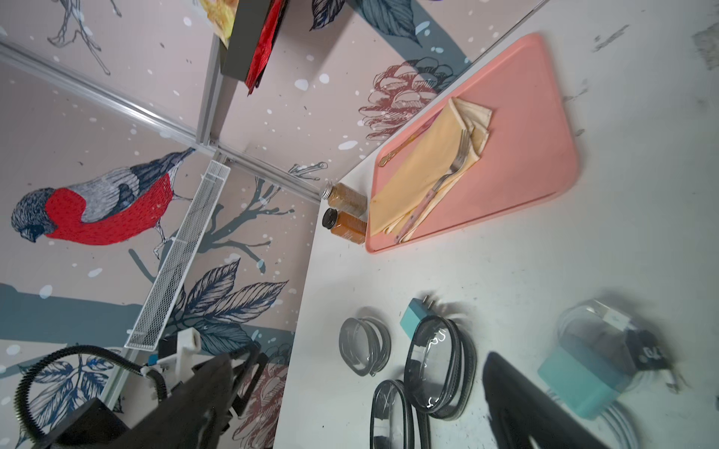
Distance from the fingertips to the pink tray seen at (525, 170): 33.5 cm.
